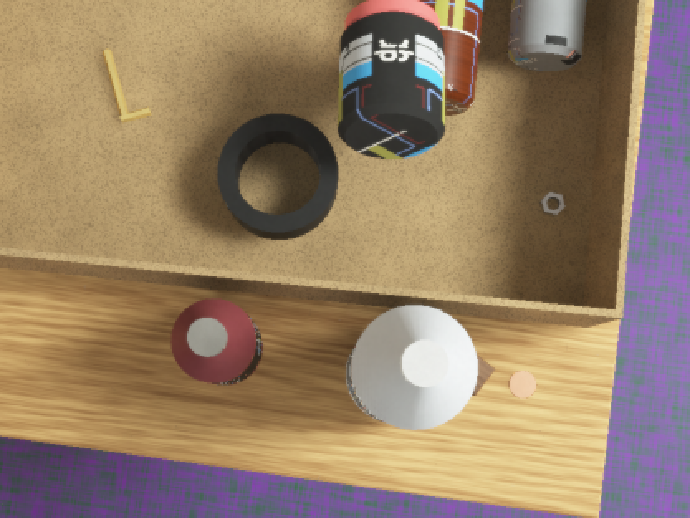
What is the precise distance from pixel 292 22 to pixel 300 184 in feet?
0.510

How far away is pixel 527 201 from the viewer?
103.7 centimetres

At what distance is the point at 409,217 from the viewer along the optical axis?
3.388ft

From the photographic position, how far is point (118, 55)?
1.047 m

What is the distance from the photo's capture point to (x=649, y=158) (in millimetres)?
1847

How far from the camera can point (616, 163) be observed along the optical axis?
3.142ft

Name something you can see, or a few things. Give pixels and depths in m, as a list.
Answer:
- hex key (118,91): 1.035 m
- bottle (215,341): 0.849 m

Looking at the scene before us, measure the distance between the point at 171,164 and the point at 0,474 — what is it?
3.054 feet

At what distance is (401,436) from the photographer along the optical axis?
3.315 ft

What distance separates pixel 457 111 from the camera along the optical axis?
1015mm

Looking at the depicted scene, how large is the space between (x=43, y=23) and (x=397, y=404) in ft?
1.771

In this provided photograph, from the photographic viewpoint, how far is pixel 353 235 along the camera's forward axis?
102.9 centimetres

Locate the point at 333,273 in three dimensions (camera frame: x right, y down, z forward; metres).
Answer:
(-0.011, 0.014, 1.025)

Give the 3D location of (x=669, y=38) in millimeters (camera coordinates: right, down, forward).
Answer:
(537, -364, 1873)
